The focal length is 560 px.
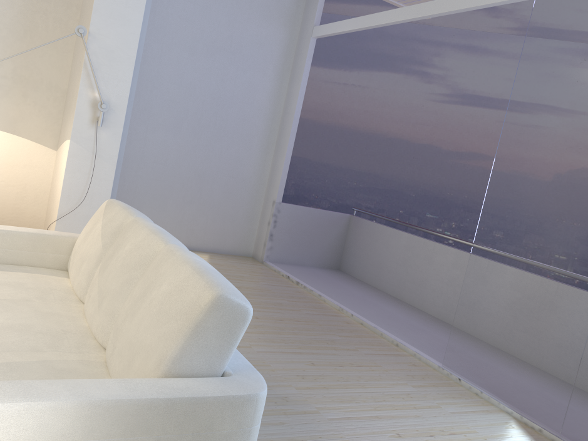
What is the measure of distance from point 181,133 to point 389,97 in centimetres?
451

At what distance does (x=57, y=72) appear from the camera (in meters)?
4.55

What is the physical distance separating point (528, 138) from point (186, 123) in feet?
12.7

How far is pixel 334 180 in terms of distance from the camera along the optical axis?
32.7 feet

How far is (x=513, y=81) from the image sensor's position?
8867 mm

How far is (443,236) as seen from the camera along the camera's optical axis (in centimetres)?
581

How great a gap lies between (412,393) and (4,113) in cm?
374

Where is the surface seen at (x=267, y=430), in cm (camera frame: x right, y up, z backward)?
(-13, -100, -264)

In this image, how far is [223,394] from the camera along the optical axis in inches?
63.3

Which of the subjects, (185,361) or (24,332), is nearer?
(185,361)

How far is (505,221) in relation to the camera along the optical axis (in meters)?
3.80

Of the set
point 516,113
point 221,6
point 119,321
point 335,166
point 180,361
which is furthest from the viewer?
point 335,166

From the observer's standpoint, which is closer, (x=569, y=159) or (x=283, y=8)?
(x=569, y=159)

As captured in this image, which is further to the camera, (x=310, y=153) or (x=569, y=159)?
(x=310, y=153)

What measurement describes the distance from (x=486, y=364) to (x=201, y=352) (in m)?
2.68

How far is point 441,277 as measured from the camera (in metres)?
5.74

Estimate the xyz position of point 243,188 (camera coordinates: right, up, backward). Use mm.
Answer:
(-615, 388, -6820)

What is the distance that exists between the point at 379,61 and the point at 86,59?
6569mm

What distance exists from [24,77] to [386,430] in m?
3.79

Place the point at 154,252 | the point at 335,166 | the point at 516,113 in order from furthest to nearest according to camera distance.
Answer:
the point at 335,166 → the point at 516,113 → the point at 154,252

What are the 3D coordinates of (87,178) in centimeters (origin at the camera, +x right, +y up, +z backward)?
(-153, 31, -414)

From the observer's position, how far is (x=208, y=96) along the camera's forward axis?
6.39 m

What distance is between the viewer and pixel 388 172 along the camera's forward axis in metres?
9.60
